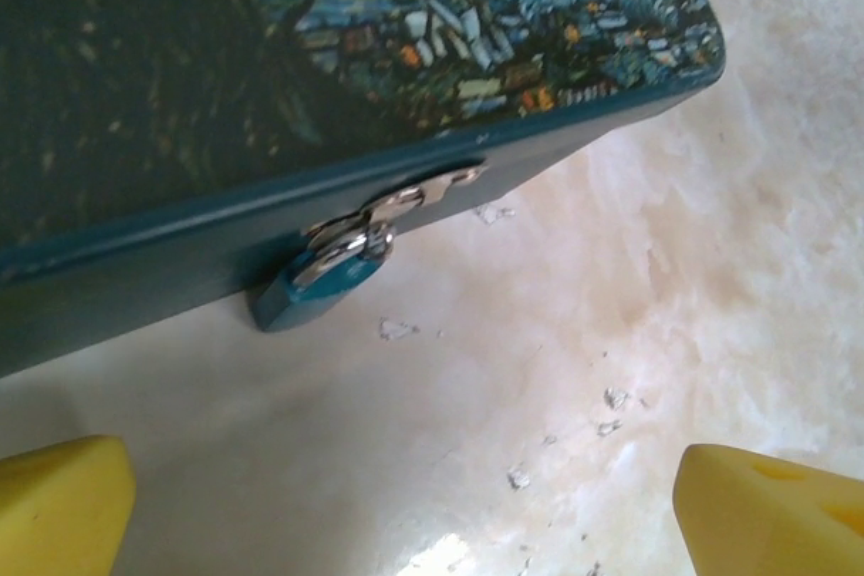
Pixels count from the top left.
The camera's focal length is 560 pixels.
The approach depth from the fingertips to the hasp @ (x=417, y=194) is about 1.2 cm.
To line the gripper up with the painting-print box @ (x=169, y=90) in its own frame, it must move 6.3 cm up.
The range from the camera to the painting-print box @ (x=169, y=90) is 5.8 cm.
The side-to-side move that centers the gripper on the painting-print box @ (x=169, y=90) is 2.5 cm to the left.
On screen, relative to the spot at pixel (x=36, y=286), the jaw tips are lower.
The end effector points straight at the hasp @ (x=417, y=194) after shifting 0.2 cm to the right and 4.4 cm up.
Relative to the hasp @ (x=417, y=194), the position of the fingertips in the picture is lower.
